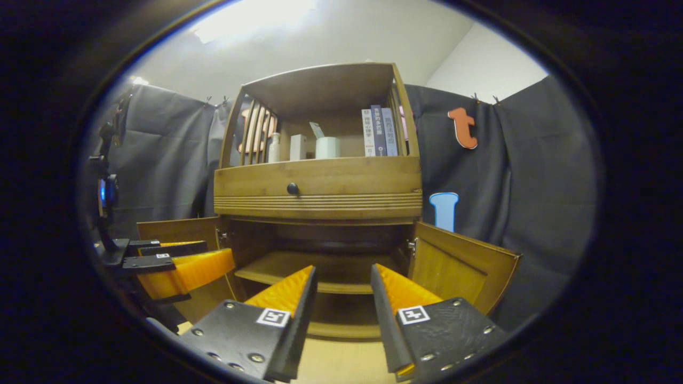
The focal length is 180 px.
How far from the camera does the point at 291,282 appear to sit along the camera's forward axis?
0.109 meters

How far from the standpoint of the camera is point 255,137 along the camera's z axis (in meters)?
0.624

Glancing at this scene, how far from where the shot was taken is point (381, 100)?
610 millimetres

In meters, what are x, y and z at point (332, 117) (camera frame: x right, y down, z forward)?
(-0.045, -0.400, 0.688)

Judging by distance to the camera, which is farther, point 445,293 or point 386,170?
point 386,170

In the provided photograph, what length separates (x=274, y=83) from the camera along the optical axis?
44.4 cm

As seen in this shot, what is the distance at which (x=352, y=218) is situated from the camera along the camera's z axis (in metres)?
0.348

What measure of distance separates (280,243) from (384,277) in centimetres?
72.8

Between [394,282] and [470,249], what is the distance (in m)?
0.131

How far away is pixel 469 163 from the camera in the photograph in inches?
27.63

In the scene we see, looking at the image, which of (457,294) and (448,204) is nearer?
(457,294)

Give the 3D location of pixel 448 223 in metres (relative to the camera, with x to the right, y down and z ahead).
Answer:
(0.499, 0.148, 0.689)

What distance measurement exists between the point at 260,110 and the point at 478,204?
1143 millimetres

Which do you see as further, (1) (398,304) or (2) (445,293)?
(2) (445,293)

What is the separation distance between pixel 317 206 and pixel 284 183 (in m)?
0.093

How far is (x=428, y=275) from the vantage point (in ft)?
0.883

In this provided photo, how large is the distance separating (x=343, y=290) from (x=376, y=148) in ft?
1.710

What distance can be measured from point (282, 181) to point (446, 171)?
73.9cm

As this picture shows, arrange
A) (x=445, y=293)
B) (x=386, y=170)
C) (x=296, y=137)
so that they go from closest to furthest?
(x=445, y=293), (x=386, y=170), (x=296, y=137)

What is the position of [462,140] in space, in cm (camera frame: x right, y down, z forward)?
(64.8, -34.5, 71.4)

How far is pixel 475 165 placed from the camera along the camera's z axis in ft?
2.279

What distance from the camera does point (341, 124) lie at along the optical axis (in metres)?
0.680

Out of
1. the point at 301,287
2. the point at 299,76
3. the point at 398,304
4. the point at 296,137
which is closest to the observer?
the point at 398,304
